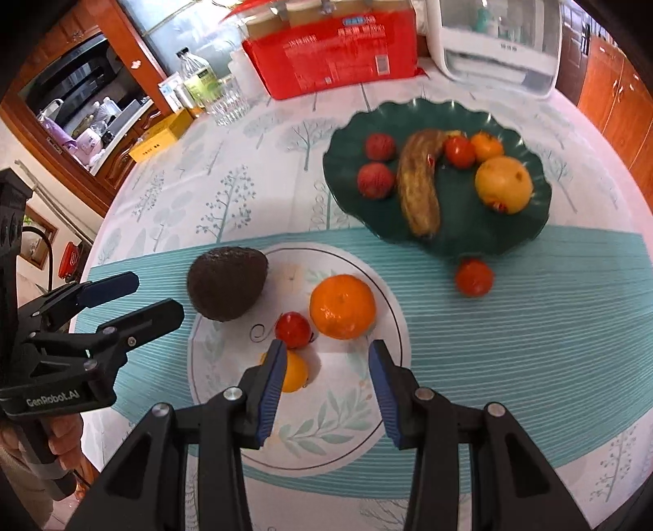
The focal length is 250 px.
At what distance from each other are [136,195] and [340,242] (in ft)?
1.567

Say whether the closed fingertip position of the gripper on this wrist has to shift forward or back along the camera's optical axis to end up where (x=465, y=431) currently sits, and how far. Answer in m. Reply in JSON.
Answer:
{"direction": "back", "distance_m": 0.067}

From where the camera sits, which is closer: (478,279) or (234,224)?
(478,279)

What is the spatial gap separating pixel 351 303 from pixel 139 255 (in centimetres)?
33.8

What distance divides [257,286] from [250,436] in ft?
0.455

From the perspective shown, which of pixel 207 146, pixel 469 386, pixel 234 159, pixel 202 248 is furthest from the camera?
pixel 207 146

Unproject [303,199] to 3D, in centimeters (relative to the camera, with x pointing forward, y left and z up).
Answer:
(25.2, 2.5, 8.5)

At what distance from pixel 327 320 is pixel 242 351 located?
0.296 ft

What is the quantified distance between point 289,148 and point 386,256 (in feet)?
0.684

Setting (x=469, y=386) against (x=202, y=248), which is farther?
(x=202, y=248)

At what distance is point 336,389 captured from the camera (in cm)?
17.2

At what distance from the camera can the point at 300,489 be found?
14.4 cm

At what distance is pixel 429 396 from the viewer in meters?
0.074

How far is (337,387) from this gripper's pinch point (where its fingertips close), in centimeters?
6.1

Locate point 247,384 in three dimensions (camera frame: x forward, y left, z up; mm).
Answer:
(85, 30, -40)

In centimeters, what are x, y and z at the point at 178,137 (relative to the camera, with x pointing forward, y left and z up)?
(44.1, 35.3, 34.0)

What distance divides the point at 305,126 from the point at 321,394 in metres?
0.341

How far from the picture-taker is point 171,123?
41.0 cm

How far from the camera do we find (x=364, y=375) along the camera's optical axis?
17.2cm

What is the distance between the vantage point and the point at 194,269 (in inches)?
6.96

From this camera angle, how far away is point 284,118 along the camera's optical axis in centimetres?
34.0

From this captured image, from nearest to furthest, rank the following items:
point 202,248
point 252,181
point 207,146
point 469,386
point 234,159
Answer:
point 469,386, point 202,248, point 252,181, point 234,159, point 207,146

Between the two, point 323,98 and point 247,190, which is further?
point 323,98

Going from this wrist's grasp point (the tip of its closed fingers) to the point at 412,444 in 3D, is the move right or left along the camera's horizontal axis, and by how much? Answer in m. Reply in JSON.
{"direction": "right", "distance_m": 0.026}

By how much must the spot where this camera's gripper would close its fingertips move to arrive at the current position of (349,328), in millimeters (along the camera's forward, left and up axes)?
(31, -14, 5)

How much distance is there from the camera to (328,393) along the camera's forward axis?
6.79 inches

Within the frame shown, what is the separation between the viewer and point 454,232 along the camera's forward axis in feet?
0.613
